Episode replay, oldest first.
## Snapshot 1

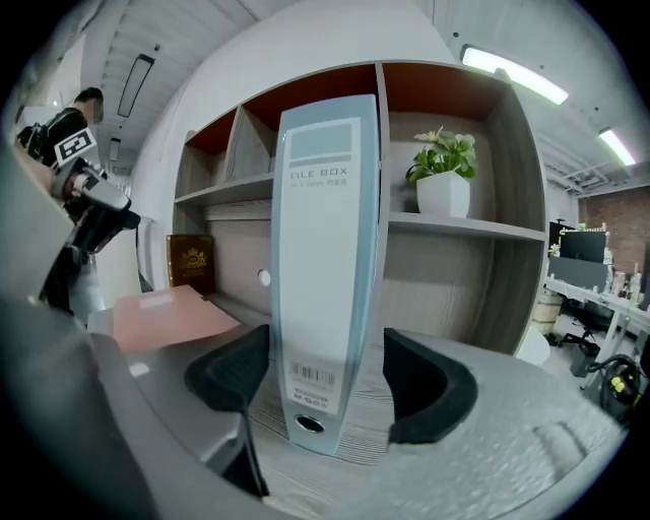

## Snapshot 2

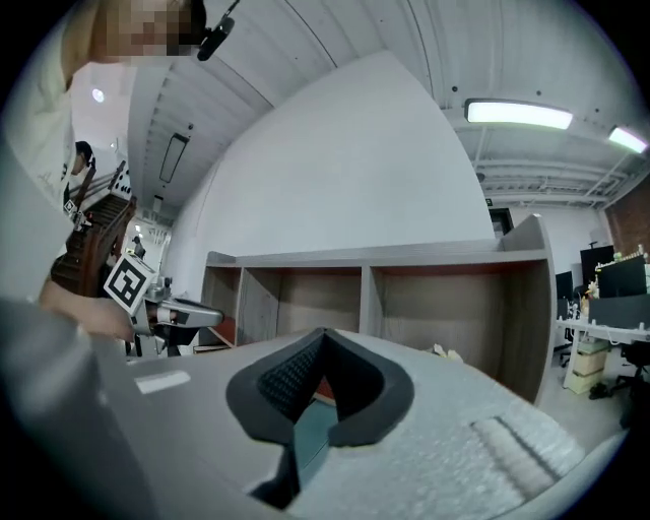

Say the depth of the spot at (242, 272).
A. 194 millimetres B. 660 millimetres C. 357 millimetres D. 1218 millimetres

C

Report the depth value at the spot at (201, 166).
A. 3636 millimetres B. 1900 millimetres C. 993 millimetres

B

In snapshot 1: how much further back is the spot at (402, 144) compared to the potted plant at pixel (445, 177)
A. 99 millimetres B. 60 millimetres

A

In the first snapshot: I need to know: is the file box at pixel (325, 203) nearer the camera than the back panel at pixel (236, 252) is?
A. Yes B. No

A

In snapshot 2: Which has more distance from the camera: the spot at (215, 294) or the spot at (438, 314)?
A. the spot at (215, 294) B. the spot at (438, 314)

A

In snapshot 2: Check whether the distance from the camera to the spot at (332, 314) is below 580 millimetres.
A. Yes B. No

A

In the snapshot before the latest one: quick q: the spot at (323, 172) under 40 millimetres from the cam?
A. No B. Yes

A

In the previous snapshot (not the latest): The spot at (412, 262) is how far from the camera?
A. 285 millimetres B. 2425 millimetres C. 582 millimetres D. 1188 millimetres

A

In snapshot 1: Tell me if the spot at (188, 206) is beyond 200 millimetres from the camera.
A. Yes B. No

A

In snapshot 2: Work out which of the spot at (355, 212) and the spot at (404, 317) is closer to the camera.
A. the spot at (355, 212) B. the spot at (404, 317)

B

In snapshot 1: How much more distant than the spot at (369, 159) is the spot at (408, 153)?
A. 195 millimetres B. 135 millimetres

A

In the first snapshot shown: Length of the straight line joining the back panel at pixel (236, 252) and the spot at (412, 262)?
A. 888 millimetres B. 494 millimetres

B

